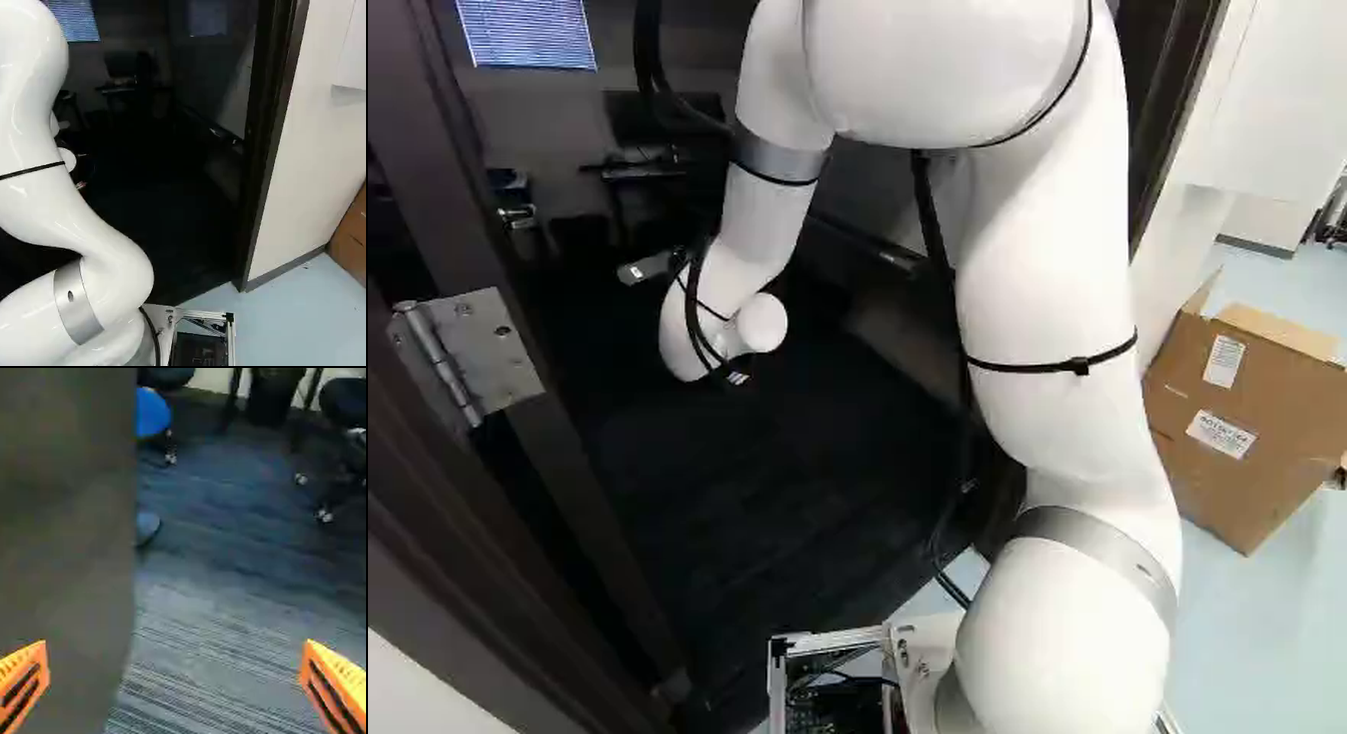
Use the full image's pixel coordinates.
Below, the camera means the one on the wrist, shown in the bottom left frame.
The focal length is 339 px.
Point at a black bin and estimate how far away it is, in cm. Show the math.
Location: (274, 388)
Endpoints: (249, 388), (294, 395)
Size in the image = √((294 - 249)² + (395 - 388)²) = 46 px
Real size ≈ 32.6 cm
Distance from the camera = focal length · real size / size in the image = 339 · 32.6 / 46 = 240.2 cm
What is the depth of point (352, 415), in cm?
142.2
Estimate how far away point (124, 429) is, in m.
0.587
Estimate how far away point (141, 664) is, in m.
1.097
